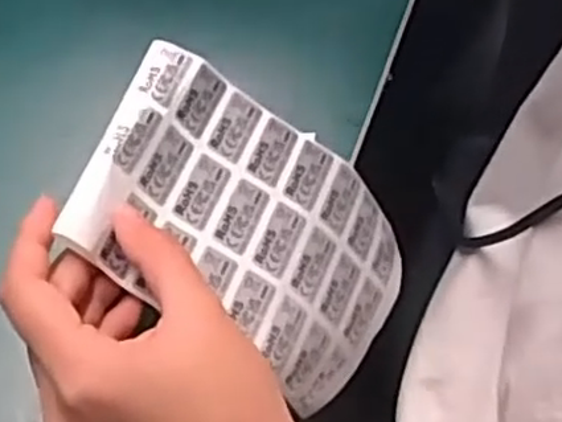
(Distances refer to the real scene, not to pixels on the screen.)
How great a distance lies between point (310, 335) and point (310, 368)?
1.5cm

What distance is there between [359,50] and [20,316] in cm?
27.6

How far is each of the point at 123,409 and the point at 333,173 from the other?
0.510 feet

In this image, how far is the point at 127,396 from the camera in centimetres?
27.2

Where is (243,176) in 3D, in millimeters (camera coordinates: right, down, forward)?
(-16, -14, 362)

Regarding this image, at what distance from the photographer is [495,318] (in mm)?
418

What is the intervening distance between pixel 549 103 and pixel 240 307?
15.8 centimetres

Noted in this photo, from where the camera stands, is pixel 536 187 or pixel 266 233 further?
pixel 536 187

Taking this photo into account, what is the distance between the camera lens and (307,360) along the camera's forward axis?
36.2cm

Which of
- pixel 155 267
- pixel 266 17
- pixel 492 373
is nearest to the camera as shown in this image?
pixel 155 267

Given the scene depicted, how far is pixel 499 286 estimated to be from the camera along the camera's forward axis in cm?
41.7

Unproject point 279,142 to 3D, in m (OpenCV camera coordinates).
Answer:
(-0.001, -0.029, 0.375)

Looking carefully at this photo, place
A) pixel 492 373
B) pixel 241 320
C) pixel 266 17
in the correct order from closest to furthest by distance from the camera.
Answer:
pixel 241 320 < pixel 492 373 < pixel 266 17

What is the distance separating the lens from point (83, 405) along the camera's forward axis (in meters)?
0.269

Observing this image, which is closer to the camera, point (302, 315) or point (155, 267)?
point (155, 267)

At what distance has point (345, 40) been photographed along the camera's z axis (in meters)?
0.489

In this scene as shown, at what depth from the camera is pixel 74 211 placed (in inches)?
12.27

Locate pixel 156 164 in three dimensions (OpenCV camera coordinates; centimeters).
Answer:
(-4.9, -1.8, 34.2)

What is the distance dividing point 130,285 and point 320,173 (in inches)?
4.05

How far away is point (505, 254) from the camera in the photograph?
1.364ft

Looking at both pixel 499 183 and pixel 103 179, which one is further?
pixel 499 183

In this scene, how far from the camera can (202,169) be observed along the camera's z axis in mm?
355

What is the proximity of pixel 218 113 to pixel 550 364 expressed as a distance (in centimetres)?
16.3
